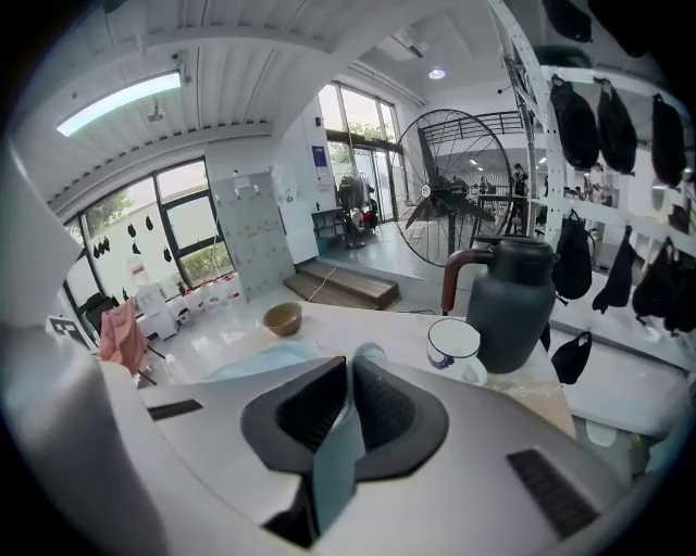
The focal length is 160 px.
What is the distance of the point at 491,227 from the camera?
0.530 meters

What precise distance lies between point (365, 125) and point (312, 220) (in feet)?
12.054

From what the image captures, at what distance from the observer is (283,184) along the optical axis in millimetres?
2423

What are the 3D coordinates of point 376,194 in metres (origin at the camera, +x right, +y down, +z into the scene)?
(0.705, -2.334, 4.419)

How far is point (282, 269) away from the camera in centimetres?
259.4

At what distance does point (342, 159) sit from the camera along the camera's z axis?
140.61 inches

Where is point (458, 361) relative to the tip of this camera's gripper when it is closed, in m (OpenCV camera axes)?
(0.146, 0.060, 0.072)

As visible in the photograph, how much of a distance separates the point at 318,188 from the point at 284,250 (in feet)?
5.016

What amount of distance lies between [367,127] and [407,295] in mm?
5010

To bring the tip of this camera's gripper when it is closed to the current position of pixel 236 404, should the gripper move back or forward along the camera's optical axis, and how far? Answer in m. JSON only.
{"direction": "back", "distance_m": 0.063}

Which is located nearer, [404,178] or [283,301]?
[283,301]

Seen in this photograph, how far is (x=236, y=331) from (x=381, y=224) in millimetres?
4292

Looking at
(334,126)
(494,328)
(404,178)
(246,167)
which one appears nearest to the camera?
(494,328)

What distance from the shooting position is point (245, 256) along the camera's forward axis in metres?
2.224

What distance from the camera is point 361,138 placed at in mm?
3768

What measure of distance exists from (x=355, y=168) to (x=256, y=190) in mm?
2769

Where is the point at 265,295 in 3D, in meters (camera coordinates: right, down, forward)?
(-1.369, 0.327, 2.396)

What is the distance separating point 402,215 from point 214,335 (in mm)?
5560

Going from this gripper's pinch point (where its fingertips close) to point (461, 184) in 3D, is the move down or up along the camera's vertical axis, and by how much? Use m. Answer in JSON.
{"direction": "up", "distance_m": 0.481}

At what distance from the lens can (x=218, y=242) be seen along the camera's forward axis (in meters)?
2.376

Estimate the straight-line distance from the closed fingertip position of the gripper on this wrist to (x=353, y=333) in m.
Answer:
0.292

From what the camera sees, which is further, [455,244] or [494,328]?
[455,244]

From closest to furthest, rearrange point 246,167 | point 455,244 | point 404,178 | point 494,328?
point 494,328 < point 455,244 < point 246,167 < point 404,178

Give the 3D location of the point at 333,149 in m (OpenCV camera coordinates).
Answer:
(-0.462, -3.051, 3.357)

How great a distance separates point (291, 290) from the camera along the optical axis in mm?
2406

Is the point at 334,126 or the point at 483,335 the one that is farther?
the point at 334,126

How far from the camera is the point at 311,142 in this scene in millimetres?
2770
